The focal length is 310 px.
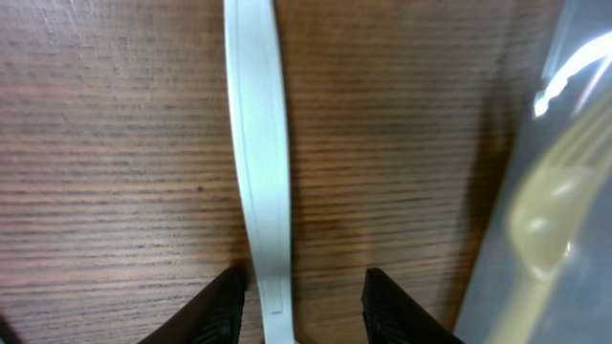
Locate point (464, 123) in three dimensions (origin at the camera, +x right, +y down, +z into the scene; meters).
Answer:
(0.045, -0.014, 0.088)

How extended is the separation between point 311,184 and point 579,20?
8.4 centimetres

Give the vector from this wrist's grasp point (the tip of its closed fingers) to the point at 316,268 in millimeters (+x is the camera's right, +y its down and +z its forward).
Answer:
(4, -2, 6)

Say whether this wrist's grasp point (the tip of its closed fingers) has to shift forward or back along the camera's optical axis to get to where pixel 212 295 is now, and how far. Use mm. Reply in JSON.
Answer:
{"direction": "back", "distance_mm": 22}

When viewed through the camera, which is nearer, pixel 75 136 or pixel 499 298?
pixel 75 136

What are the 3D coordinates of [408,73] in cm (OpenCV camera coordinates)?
(2.7, -2.6, 8.1)

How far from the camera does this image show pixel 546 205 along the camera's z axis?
3.83 inches

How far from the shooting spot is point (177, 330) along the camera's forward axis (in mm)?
59

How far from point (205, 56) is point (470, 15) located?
2.62 inches

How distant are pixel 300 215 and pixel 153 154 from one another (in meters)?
0.043

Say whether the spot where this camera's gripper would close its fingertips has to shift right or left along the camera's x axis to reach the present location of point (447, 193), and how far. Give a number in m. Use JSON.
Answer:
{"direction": "right", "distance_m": 0.045}

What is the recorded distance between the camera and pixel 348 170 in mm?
89

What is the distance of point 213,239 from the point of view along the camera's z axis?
92 millimetres

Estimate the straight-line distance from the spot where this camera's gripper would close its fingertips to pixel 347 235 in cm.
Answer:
2.0

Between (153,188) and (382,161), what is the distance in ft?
0.210

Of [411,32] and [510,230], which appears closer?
[411,32]

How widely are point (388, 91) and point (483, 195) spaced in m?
0.048

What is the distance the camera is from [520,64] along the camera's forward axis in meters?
0.084

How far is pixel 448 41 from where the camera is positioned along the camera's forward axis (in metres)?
0.079

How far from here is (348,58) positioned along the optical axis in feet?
0.254

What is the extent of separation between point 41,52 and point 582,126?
146 millimetres

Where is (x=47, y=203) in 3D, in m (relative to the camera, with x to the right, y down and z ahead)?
(-0.068, 0.008, 0.081)

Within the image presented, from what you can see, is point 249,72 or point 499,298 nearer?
point 249,72

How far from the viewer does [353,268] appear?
0.338 feet

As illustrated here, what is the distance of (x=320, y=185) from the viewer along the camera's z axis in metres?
0.090
